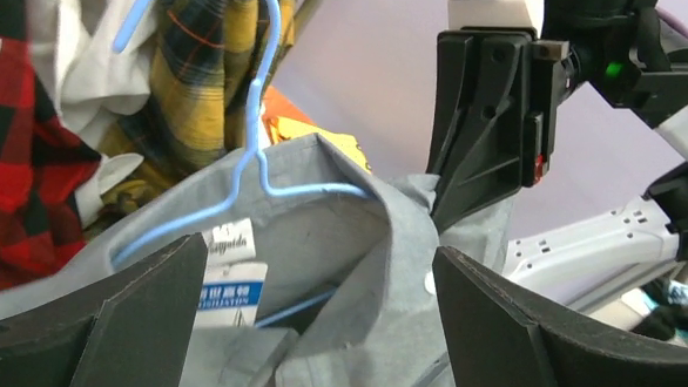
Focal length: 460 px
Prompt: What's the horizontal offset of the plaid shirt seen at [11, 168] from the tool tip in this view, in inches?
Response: 7.3 inches left

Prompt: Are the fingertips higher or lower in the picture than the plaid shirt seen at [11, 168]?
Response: lower

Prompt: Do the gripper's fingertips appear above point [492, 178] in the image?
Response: no

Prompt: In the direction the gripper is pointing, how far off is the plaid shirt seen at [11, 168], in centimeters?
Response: 9.8 centimeters

